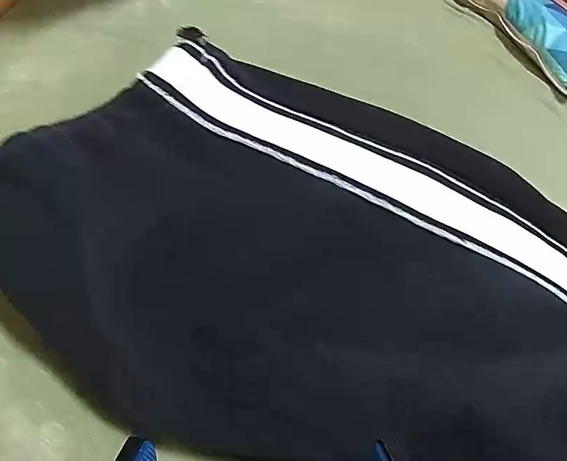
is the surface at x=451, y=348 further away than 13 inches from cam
no
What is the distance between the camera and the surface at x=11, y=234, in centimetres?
Around 15.2 centimetres.
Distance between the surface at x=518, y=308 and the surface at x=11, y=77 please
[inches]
I get 14.7 inches.
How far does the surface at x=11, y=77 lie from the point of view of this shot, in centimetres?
27.6 centimetres or so.
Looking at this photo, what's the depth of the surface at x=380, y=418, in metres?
It's 0.157 metres away.
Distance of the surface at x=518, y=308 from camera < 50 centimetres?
yes
